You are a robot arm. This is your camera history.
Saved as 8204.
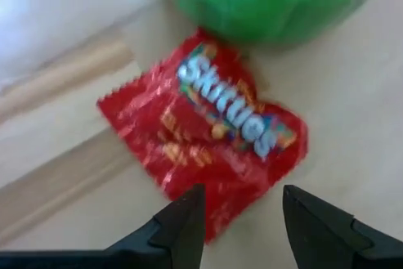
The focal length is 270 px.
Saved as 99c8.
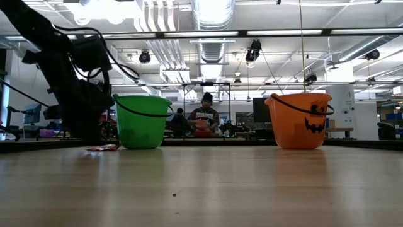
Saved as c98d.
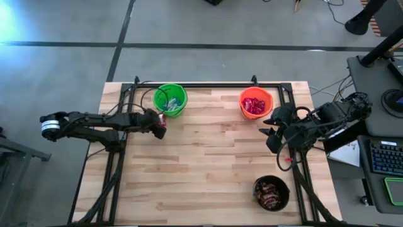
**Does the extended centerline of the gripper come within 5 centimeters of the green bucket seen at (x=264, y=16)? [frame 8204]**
No.

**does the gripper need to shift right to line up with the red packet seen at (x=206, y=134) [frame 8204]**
No.

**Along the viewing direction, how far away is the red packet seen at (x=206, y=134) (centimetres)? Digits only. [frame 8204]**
12.2

